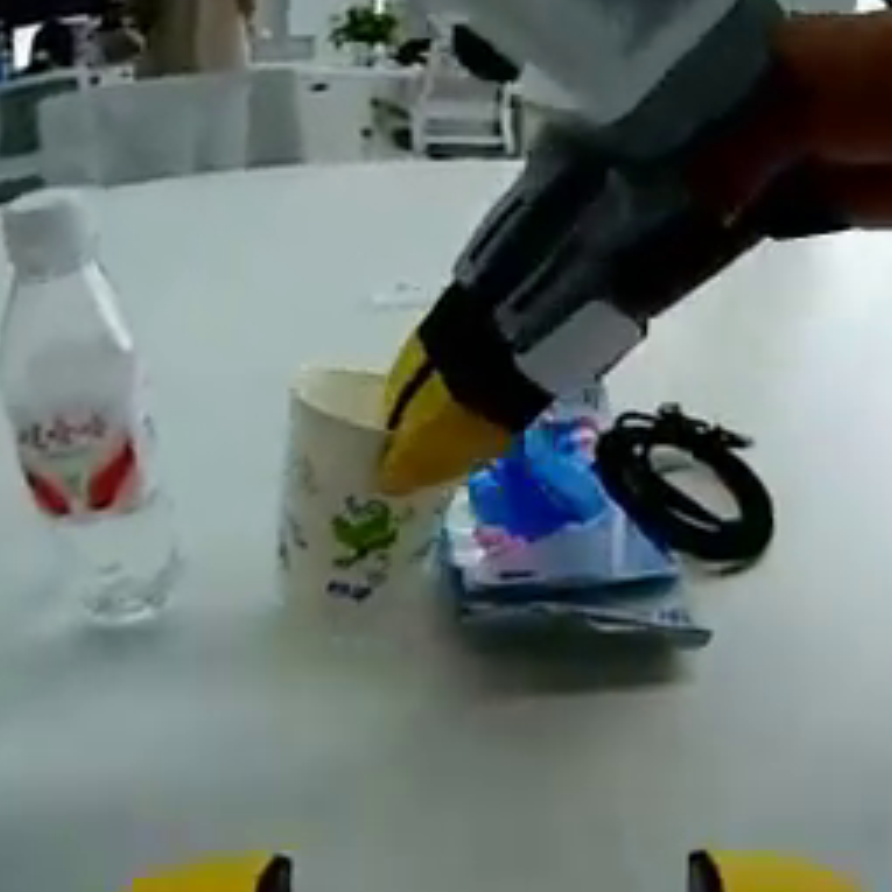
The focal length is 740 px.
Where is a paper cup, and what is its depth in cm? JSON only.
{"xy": [355, 543], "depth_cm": 25.1}
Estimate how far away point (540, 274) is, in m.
0.191
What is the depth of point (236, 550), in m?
0.327
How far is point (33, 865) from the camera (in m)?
0.195
